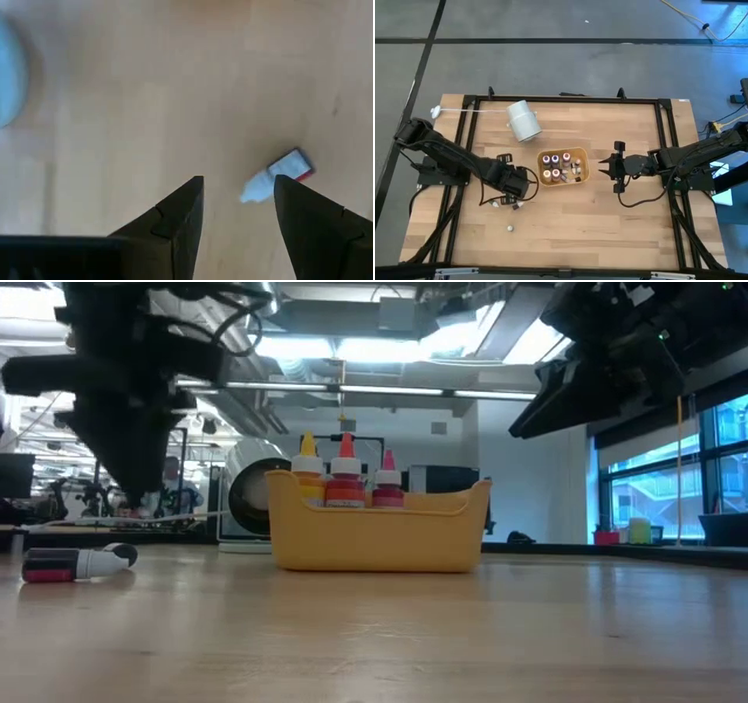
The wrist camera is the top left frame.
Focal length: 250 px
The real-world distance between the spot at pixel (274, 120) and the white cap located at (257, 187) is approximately forty-six millimetres.
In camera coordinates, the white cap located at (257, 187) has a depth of one hundred sixty-two millimetres.
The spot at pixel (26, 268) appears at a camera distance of thirty-eight millimetres.
